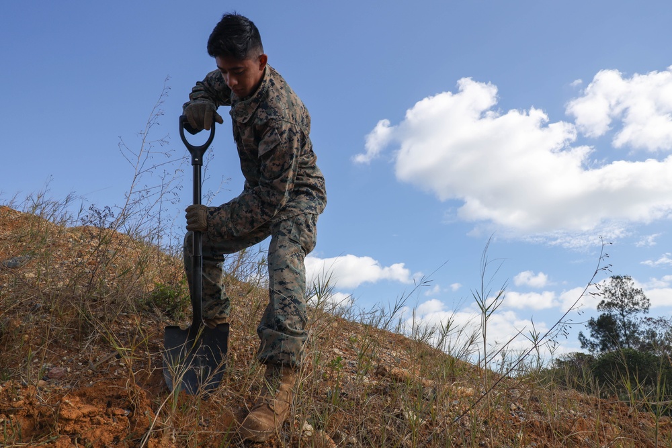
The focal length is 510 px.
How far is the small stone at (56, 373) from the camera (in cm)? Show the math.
Edges: (47, 373), (67, 372)
True size ≈ 12.5 cm
Size in the image = √((67 - 47)² + (373 - 372)²) = 20 px
Distance from the camera = focal length · true size / size in the image = 510 · 12.5 / 20 = 318.8 cm
